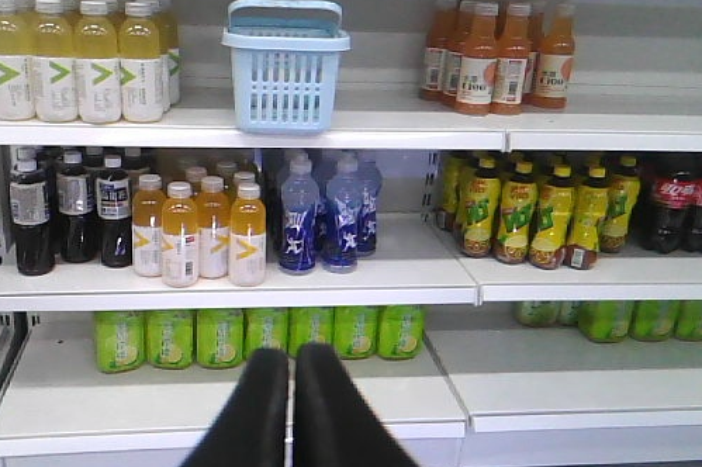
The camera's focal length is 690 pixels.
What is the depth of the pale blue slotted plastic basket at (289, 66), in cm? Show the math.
Real size ≈ 16.6 cm
Edges: (230, 65), (339, 68)
Apparent size = √((339 − 230)² + (68 − 65)²) = 109 px
Distance = focal length × real size ÷ apparent size = 690 × 16.6 ÷ 109 = 105.1 cm
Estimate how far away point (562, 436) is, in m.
1.384
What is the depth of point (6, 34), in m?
1.051
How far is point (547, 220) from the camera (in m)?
1.345
